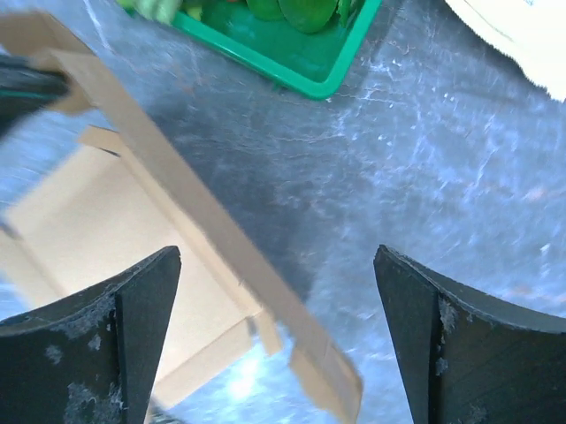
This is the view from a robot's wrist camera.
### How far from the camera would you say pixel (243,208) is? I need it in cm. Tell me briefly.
The camera sees pixel (243,208) at a depth of 33.5 centimetres.

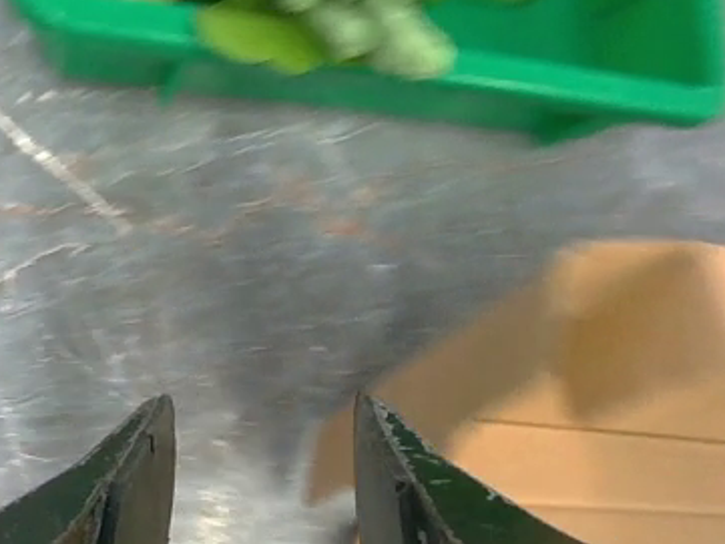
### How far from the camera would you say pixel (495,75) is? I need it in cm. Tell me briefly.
The camera sees pixel (495,75) at a depth of 25.0 centimetres.

